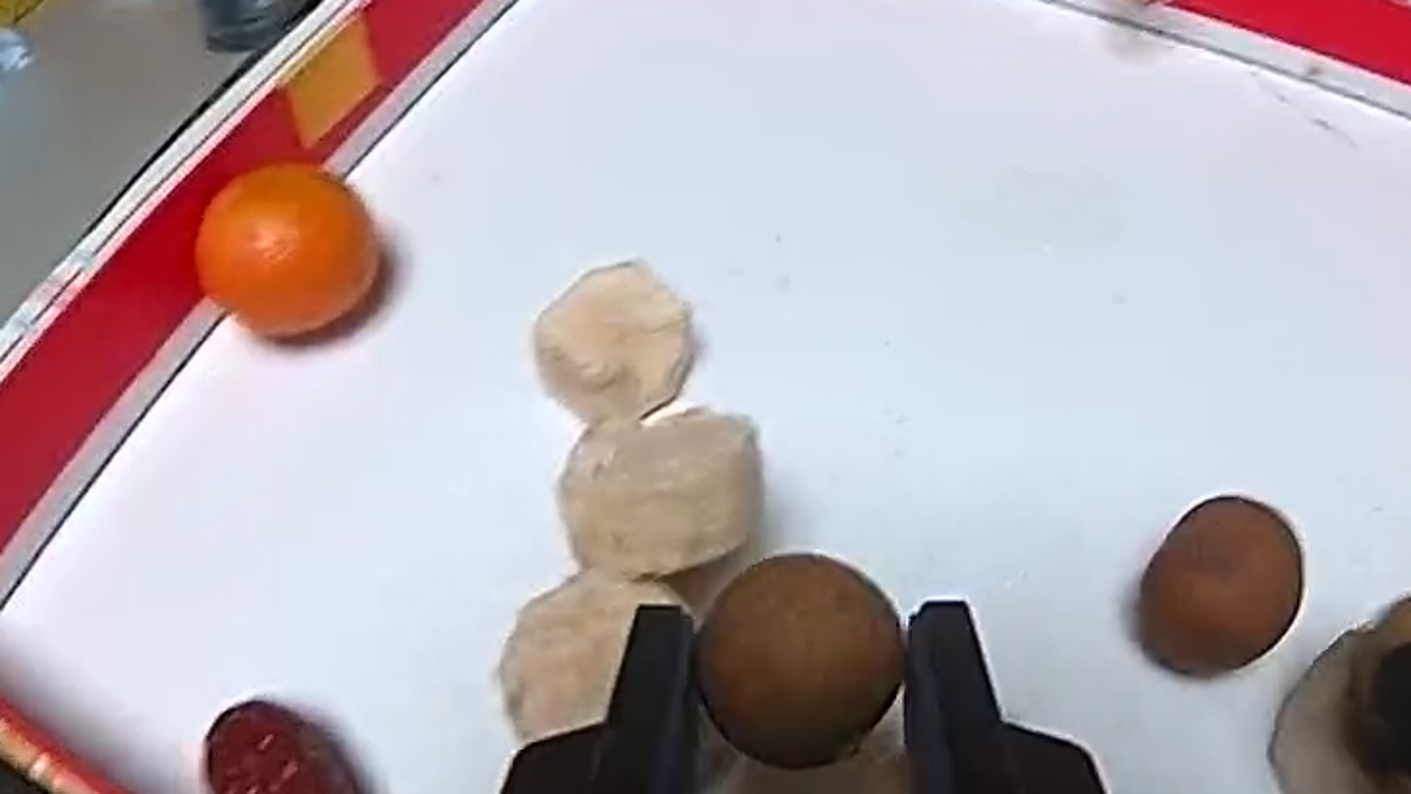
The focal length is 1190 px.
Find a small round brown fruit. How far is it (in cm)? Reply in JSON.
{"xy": [798, 646], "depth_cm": 10.8}
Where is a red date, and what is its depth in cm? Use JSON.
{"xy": [284, 785], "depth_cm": 13.6}
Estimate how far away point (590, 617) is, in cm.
13.9
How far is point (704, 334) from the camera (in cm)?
20.5
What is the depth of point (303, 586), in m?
0.170
